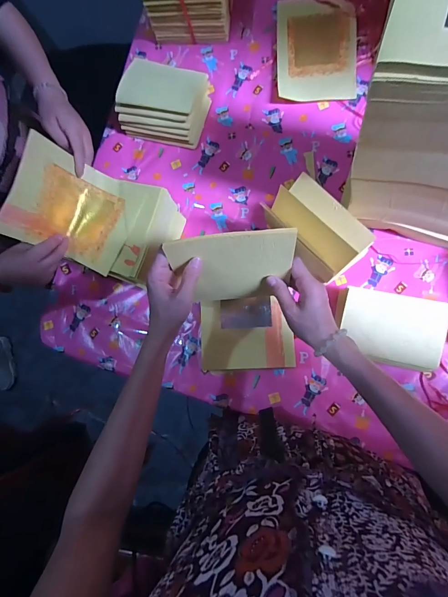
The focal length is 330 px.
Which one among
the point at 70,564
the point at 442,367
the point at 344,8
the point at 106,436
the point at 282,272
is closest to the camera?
the point at 70,564

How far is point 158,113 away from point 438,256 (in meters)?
0.613

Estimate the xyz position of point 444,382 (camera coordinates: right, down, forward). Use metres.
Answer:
(0.388, 0.148, 0.581)

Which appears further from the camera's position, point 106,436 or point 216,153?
point 216,153

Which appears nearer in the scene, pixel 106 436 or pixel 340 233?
pixel 106 436

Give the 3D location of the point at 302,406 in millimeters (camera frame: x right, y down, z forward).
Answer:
(147, 200, 613)

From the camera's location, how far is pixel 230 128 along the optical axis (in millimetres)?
708

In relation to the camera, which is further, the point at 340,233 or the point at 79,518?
the point at 340,233

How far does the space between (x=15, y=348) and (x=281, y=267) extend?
1.441 m

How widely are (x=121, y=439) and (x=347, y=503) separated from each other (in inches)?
9.89

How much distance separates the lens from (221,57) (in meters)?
0.726

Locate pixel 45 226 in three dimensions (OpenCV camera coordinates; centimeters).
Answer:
(-29.5, -11.9, 54.6)

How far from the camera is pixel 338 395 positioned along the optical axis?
1.980 feet

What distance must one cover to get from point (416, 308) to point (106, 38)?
1138mm

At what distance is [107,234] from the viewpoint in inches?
22.56

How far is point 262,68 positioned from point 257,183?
254 mm

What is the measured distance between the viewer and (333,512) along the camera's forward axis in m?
0.287

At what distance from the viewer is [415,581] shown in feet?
0.692

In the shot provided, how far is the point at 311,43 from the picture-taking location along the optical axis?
69.1cm

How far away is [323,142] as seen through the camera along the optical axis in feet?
2.221

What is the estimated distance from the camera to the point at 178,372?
661mm

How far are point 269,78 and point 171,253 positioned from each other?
1.734ft

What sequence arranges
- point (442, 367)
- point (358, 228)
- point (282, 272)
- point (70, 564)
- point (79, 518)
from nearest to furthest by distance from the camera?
point (70, 564)
point (79, 518)
point (282, 272)
point (358, 228)
point (442, 367)
